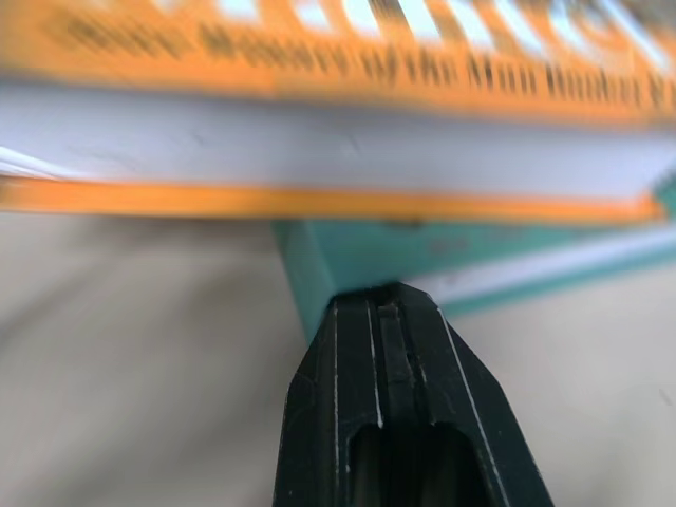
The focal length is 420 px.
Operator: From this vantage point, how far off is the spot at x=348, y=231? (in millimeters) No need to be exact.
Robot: 90mm.
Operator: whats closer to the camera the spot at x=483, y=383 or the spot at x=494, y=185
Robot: The spot at x=483, y=383.
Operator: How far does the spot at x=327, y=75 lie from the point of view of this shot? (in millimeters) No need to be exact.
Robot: 68mm.
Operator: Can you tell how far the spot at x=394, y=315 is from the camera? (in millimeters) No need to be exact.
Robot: 75mm.
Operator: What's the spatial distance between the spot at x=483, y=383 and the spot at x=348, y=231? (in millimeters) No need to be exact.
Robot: 42mm.
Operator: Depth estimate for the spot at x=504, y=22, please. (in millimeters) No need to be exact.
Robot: 84mm.
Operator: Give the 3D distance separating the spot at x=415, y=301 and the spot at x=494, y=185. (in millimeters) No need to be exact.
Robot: 35mm.
